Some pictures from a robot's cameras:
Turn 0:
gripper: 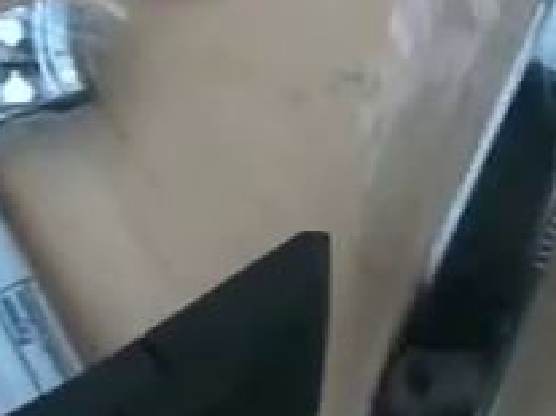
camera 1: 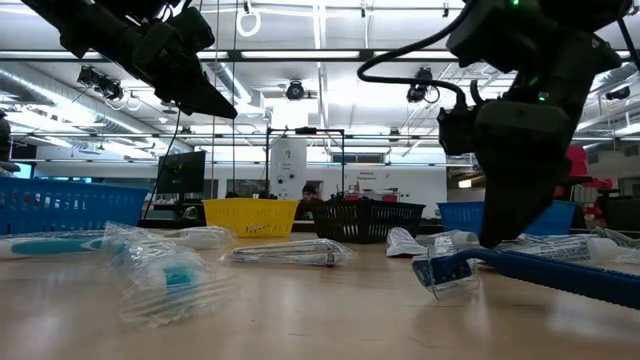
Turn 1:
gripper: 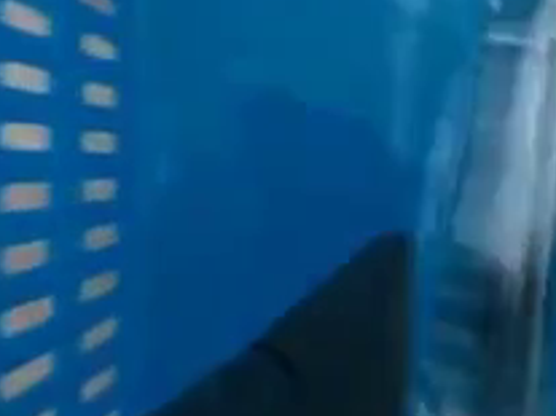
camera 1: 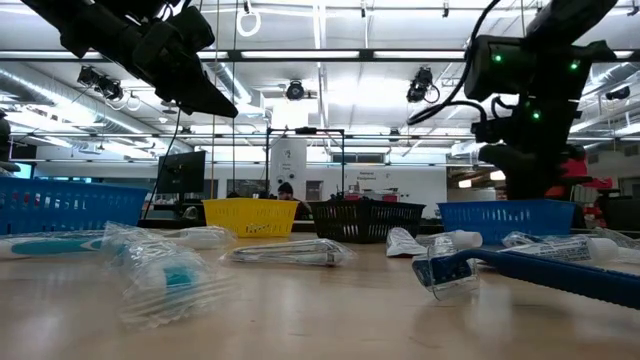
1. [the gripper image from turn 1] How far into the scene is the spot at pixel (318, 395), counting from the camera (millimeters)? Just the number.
68
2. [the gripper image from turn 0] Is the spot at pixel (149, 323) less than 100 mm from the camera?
no
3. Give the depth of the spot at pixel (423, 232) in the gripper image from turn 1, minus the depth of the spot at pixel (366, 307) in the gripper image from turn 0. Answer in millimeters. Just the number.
27
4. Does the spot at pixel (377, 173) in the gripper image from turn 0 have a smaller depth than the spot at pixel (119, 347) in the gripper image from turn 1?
yes
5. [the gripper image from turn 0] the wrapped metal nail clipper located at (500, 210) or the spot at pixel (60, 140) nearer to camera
wrapped metal nail clipper located at (500, 210)
